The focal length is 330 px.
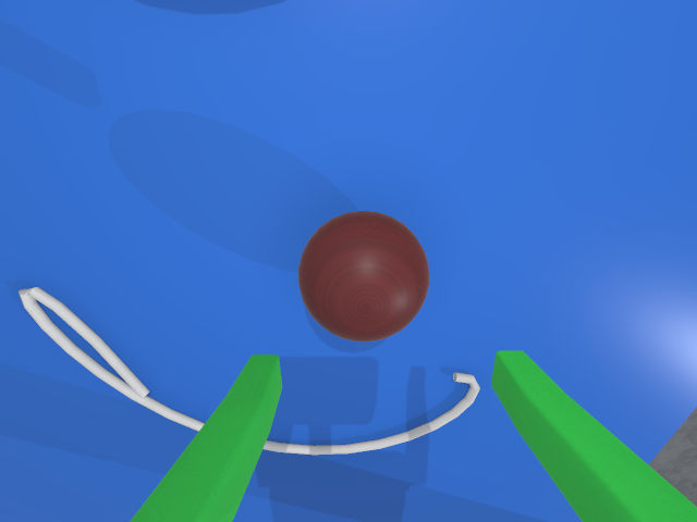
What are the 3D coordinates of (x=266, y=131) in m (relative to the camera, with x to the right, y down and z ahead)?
(-0.041, -0.064, 0.162)

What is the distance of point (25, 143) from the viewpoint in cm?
16.3

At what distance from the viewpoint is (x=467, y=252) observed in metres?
0.18

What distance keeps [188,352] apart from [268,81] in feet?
0.55

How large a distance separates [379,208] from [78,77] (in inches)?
6.11

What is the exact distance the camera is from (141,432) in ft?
0.77

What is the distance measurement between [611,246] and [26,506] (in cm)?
46.0

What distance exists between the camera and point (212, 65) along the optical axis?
0.15 m

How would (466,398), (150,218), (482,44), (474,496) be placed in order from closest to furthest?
(482,44) → (150,218) → (466,398) → (474,496)

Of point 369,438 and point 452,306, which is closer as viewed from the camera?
point 452,306

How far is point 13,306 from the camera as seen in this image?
196 millimetres

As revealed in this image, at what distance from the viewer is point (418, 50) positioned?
149 millimetres

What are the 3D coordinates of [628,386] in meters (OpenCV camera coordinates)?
(0.188, 0.085, 0.220)

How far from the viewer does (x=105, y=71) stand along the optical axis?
152 millimetres

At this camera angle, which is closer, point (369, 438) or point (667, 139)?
point (667, 139)

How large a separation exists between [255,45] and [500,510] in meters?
0.36

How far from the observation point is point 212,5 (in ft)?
0.47
